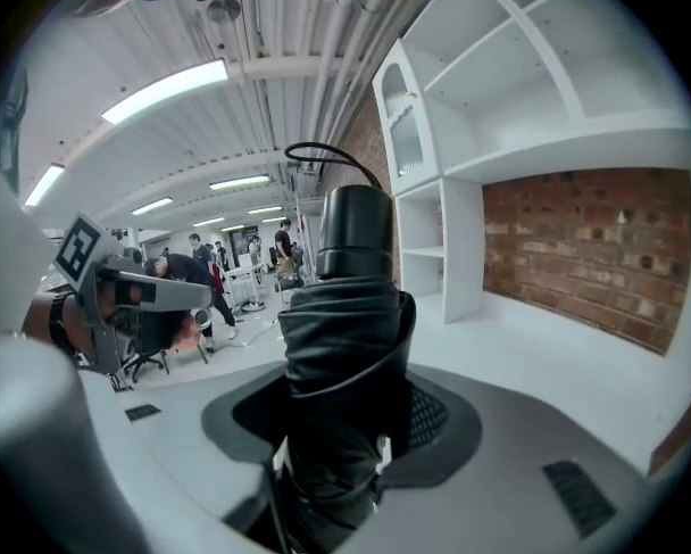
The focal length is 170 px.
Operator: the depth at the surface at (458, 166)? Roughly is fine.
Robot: 38 centimeters
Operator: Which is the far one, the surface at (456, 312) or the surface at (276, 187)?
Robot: the surface at (276, 187)
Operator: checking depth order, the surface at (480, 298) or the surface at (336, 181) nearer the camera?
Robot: the surface at (480, 298)
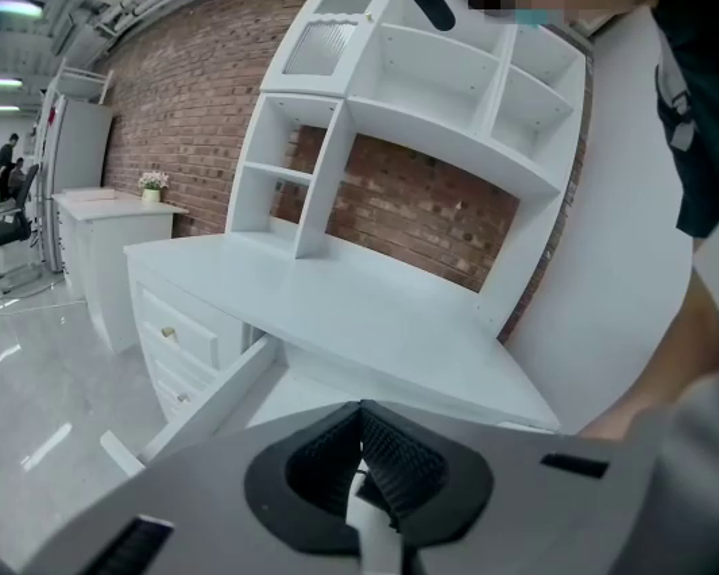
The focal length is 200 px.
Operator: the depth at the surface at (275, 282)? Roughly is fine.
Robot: 42 centimeters
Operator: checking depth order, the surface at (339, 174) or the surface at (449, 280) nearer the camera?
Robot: the surface at (339, 174)
